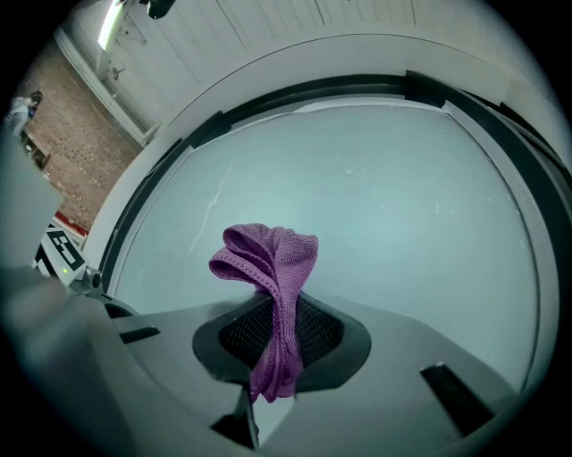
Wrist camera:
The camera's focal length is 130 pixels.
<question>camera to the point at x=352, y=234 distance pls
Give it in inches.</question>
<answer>7.4</answer>
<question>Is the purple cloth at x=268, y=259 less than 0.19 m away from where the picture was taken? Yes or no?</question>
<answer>yes</answer>
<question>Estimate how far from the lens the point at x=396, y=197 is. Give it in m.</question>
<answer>0.187</answer>
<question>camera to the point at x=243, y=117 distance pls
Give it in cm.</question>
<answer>103.7</answer>
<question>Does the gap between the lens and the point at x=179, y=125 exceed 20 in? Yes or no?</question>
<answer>yes</answer>
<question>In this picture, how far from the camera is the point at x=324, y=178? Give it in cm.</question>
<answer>25.8</answer>
